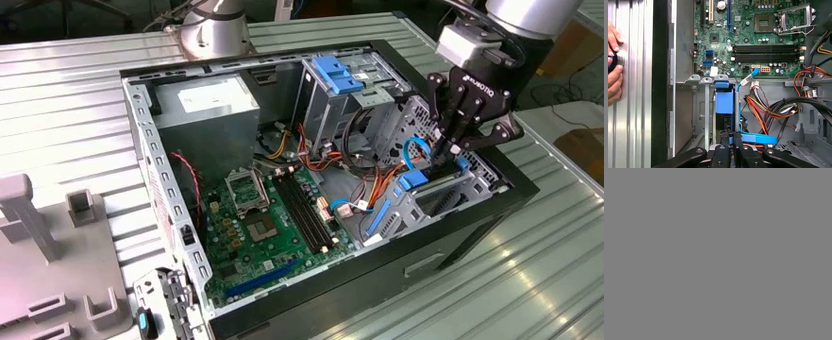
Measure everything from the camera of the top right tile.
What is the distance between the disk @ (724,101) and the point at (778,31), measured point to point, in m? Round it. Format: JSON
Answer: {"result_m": 0.23}
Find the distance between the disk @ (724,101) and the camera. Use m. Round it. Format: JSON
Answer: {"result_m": 0.17}
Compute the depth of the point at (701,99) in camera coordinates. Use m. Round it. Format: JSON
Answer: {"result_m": 0.34}
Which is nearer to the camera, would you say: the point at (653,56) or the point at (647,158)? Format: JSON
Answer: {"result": "point at (653,56)"}
